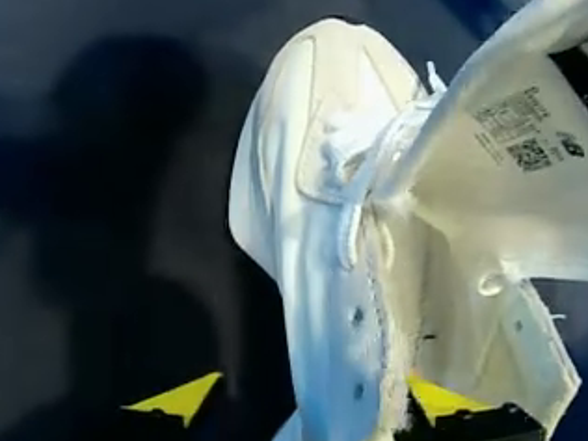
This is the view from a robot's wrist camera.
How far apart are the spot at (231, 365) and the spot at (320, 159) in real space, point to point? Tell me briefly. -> Roughly 0.107 m.
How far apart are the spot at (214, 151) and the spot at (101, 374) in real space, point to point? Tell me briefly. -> Roughly 0.125 m.
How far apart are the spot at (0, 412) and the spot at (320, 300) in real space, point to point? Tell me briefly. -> Roughly 0.172 m.
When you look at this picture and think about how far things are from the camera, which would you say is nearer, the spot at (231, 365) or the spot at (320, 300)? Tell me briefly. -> the spot at (320, 300)
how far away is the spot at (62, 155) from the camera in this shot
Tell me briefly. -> 0.181 m or so.
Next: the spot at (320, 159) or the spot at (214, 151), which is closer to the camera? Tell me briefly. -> Looks like the spot at (320, 159).
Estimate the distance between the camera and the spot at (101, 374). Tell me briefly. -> Maybe 0.156 m.
